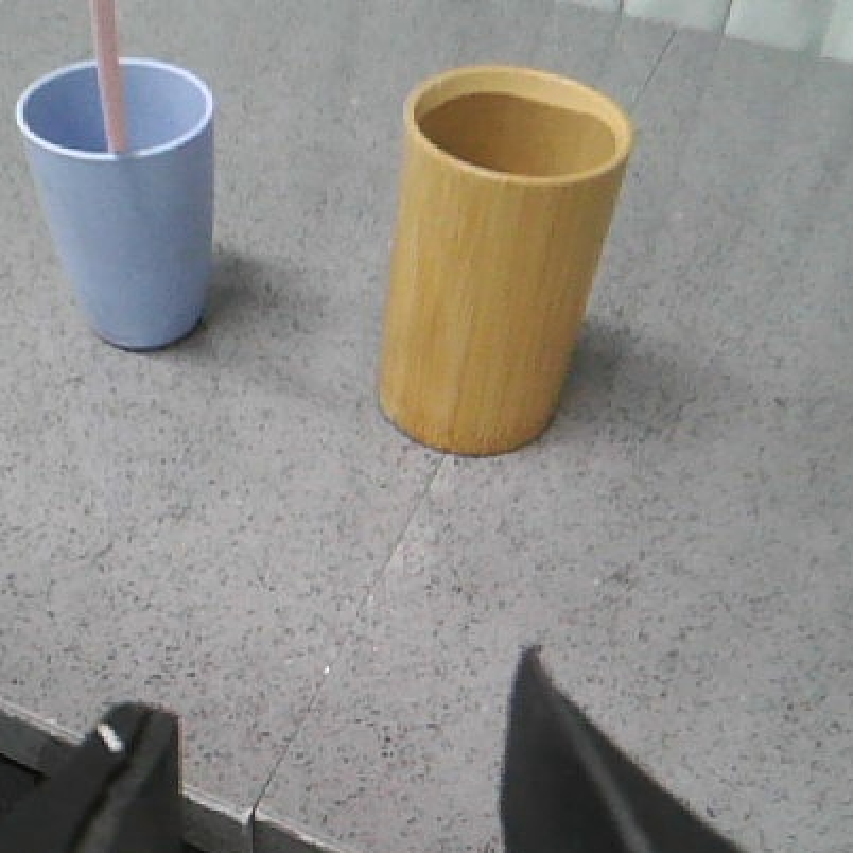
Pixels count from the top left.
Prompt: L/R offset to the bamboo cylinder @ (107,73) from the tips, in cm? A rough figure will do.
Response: 8 centimeters to the left, more or less.

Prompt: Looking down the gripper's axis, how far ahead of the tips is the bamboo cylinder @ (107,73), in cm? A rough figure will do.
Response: 31 centimeters along the approach axis.

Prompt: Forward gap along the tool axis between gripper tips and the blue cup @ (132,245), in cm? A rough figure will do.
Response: 34 centimeters along the approach axis.

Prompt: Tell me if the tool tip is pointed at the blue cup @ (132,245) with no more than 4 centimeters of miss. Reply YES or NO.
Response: NO.

